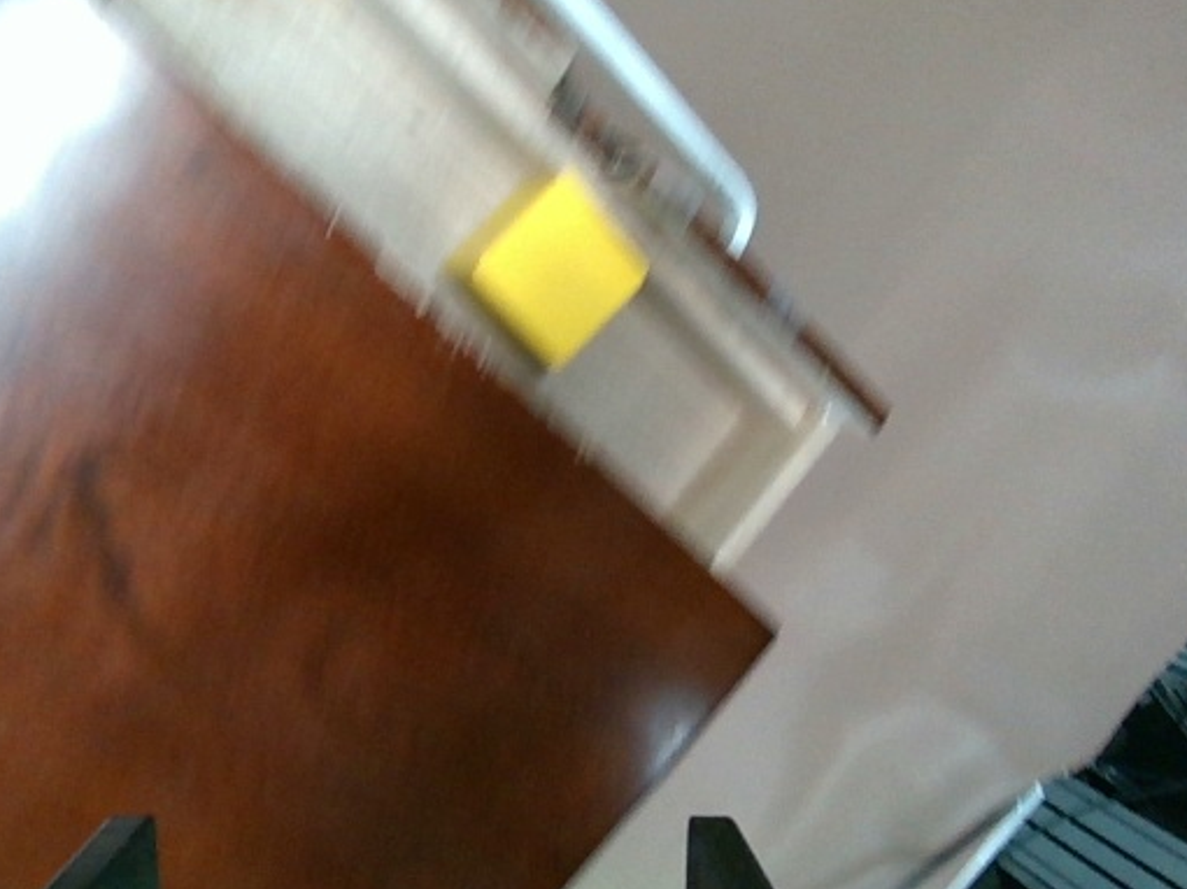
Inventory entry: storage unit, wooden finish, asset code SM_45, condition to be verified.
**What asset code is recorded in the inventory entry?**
SM_45

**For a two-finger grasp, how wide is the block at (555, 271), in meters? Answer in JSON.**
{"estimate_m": 0.057}

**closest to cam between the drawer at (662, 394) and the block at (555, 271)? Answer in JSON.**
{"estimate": "block"}

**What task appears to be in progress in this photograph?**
Possibly placing or retrieving a block

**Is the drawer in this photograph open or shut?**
Open

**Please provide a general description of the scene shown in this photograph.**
A blurred, tilted view looks down on a glossy reddish-brown wooden surface, beside which a pale-lined compartment with a silver handle holds a bright yellow item. Dark gripper tips are visible along the bottom edge, and a plain pale beige surface occupies much of the right side.

